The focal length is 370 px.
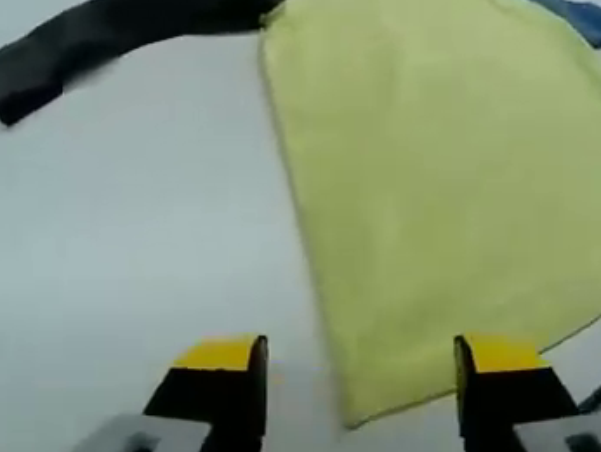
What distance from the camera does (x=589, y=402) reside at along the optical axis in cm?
14.1

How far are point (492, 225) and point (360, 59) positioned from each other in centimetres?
13.7

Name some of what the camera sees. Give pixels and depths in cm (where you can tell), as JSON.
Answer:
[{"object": "dark grey sleeve", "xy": [132, 21], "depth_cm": 21.2}, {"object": "white table", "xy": [11, 228]}]

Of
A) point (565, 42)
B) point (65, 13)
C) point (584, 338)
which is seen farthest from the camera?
point (565, 42)

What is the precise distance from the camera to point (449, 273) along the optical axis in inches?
6.69

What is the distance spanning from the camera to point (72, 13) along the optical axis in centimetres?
20.7

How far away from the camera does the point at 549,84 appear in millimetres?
240

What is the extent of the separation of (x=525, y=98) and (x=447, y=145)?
0.099m

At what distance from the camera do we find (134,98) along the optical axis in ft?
0.663

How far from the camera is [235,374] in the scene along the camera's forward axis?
9.3cm

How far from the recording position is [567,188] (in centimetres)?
19.9

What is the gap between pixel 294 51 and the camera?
224mm

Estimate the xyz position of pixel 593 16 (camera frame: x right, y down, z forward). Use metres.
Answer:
(0.387, -0.276, 0.314)

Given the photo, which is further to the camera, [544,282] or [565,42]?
[565,42]

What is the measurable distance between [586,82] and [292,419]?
36.7cm

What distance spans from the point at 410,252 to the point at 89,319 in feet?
0.523

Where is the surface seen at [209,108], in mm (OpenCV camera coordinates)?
(-55, -67, 203)

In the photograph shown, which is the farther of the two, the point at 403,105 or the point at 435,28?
the point at 435,28
